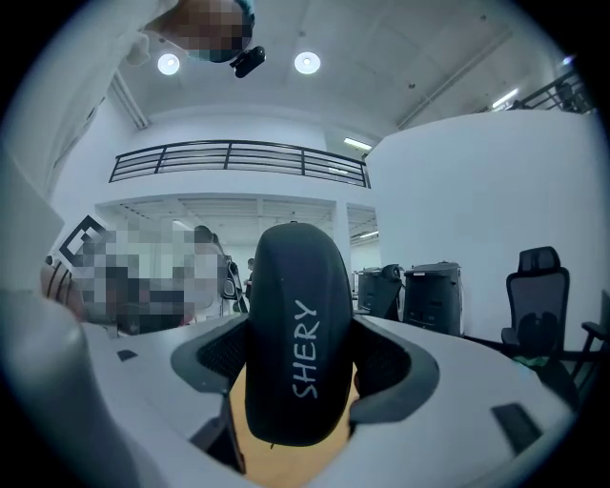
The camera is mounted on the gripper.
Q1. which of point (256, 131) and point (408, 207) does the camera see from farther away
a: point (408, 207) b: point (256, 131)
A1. b

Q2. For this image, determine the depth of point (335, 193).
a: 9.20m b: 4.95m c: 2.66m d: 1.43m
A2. c

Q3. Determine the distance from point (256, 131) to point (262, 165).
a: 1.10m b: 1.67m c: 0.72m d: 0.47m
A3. a

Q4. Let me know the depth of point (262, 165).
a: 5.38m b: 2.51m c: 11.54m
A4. b

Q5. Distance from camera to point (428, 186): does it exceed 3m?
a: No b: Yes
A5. a

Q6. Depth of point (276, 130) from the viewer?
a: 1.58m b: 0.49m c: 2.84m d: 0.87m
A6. c

